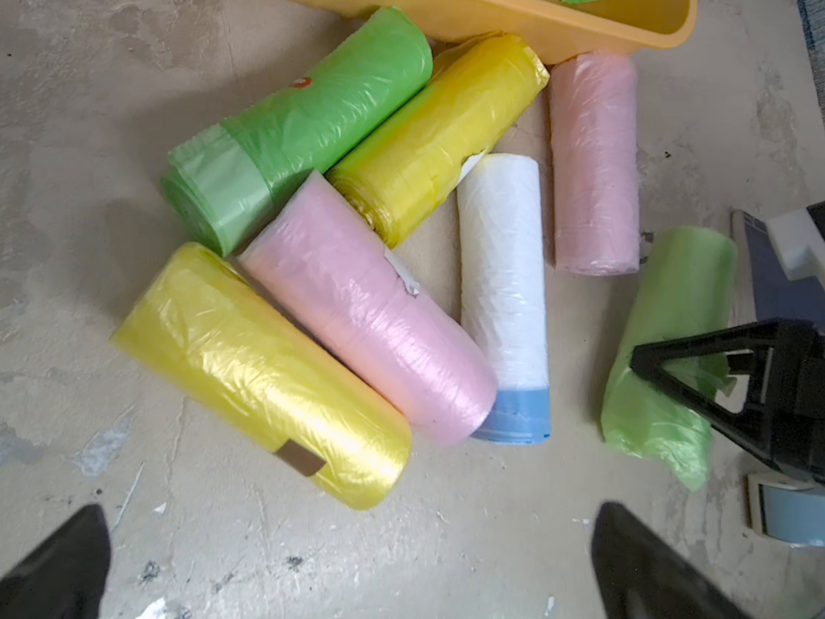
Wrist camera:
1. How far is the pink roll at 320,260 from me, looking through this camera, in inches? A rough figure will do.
8 in
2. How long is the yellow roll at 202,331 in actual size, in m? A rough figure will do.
0.13 m
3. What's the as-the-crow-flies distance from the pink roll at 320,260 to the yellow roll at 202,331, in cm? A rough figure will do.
5 cm
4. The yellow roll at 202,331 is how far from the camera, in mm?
185 mm
